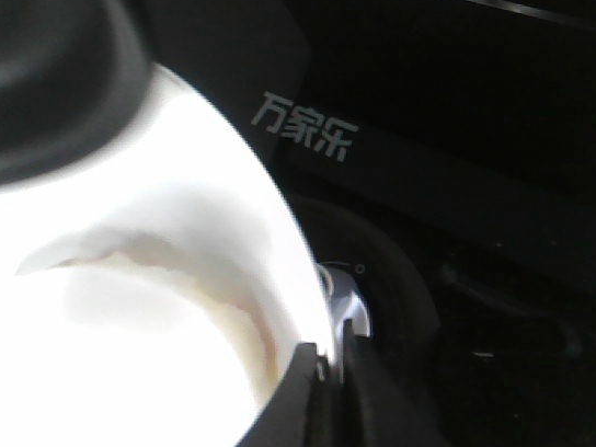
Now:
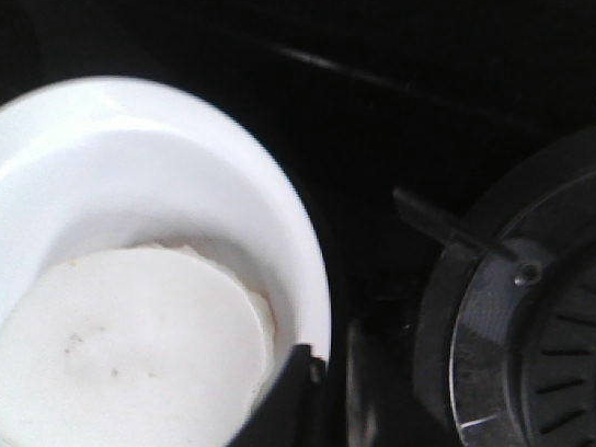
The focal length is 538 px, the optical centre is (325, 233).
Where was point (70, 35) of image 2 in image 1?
out of view
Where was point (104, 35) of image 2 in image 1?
out of view
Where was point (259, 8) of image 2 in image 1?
out of view
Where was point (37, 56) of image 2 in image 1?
out of view
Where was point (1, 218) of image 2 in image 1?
out of view
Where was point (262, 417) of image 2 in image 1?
on the gripper
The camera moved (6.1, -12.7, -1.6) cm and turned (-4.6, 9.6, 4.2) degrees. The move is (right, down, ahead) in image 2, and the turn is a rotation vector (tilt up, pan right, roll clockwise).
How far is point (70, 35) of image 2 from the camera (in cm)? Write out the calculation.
Same point in image 1: out of view, so can't triangulate
Estimated depth ≈ 23.2 cm
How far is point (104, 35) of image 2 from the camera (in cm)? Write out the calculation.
Same point in image 1: out of view, so can't triangulate
Estimated depth ≈ 23.0 cm
